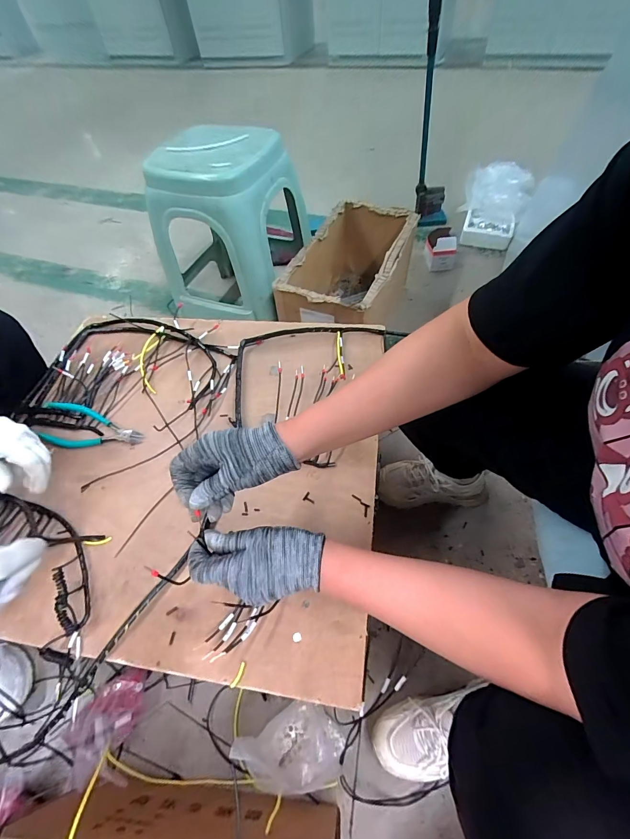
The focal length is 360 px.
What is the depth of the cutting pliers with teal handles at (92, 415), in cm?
61.2
